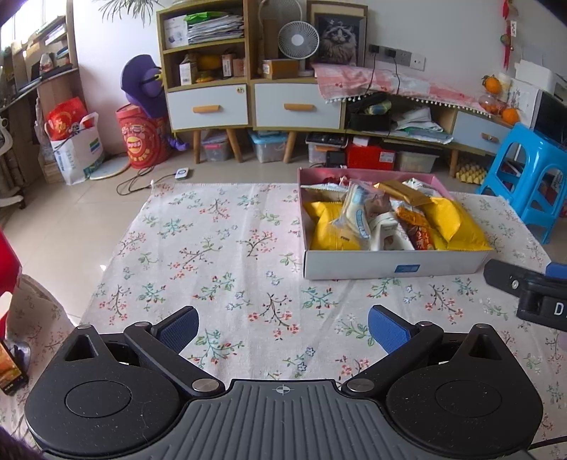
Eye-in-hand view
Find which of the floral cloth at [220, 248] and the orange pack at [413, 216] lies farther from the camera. floral cloth
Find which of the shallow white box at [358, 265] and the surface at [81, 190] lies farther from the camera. surface at [81, 190]
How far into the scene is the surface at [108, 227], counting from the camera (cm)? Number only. 92.7
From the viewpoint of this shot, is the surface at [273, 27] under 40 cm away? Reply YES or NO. NO
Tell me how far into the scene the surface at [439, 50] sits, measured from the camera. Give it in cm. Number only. 91.4
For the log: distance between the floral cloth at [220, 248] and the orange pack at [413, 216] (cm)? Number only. 25.6
